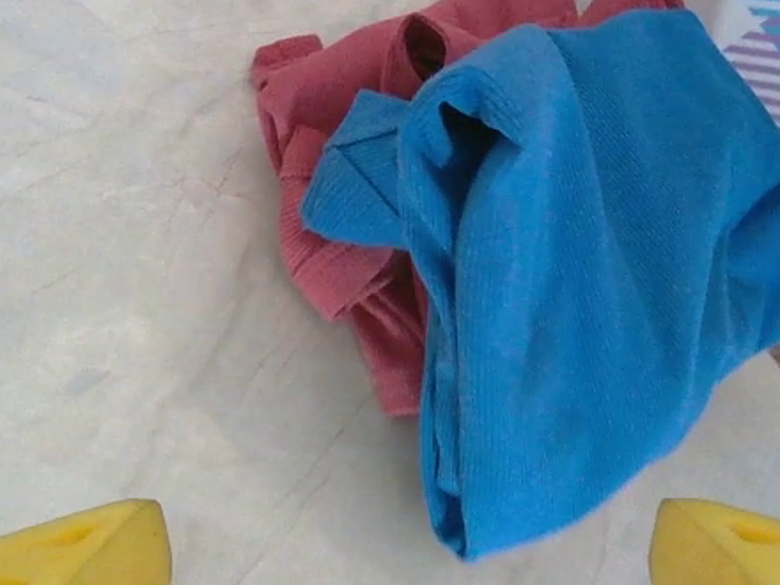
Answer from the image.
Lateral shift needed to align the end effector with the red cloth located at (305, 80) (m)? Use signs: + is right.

-0.033

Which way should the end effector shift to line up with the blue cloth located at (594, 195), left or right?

right

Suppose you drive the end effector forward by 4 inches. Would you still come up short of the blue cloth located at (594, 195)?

yes

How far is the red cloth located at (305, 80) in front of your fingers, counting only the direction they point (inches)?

6.7

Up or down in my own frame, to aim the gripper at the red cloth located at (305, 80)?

up

